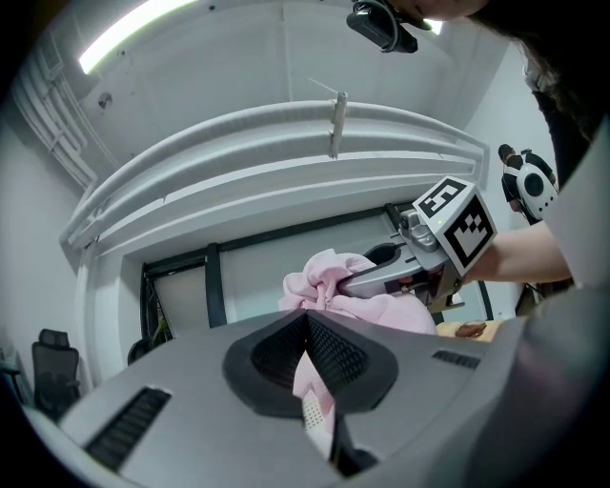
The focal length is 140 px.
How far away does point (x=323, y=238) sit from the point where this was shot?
roughly 126.6 cm
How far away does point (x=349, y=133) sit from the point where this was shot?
roughly 78.6 cm
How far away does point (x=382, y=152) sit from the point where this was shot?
roughly 105.4 cm
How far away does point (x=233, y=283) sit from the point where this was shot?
roughly 110.3 cm
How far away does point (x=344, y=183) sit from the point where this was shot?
roughly 105.4 cm
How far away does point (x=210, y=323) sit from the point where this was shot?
roughly 87.8 cm
